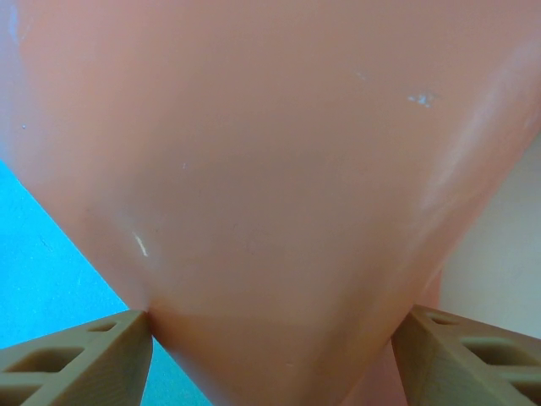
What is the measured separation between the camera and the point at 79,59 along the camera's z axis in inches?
4.69

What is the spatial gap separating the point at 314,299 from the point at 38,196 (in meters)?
0.114

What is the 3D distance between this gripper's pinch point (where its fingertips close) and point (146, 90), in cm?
7.8

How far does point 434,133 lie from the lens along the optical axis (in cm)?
7.0

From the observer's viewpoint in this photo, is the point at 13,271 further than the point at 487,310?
Yes

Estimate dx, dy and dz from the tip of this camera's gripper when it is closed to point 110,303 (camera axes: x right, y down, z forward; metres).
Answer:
(-0.100, 0.030, 0.113)

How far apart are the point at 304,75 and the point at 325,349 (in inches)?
2.58

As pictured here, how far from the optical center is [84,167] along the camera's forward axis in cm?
11.0

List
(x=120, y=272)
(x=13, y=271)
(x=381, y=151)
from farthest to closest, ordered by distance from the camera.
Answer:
(x=13, y=271) > (x=120, y=272) > (x=381, y=151)

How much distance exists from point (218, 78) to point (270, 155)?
0.028 metres

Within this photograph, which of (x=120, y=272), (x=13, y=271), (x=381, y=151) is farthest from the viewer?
(x=13, y=271)

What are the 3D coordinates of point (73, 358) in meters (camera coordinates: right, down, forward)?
(-0.042, 0.034, 0.071)

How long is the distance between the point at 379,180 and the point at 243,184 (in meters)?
0.032

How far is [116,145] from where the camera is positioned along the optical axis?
0.103 metres

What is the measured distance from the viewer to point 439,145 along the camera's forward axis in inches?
2.76

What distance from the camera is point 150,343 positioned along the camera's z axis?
94 millimetres

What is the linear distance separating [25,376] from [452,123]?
0.097 m

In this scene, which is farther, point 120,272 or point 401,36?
point 120,272

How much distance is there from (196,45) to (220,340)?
0.082m

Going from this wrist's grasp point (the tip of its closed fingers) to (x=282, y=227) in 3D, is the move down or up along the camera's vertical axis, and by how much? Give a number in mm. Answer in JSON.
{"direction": "up", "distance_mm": 28}

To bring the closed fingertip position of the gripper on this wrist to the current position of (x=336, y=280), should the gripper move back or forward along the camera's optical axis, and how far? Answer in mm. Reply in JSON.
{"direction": "back", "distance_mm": 19}

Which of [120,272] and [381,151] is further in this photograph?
[120,272]

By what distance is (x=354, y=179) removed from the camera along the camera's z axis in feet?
0.245

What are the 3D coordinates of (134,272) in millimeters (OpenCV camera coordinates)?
(-38, 21, 95)

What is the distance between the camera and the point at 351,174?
0.075 meters

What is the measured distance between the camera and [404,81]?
0.073 meters

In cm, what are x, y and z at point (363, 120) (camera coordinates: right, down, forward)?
(2.2, -1.8, 7.5)
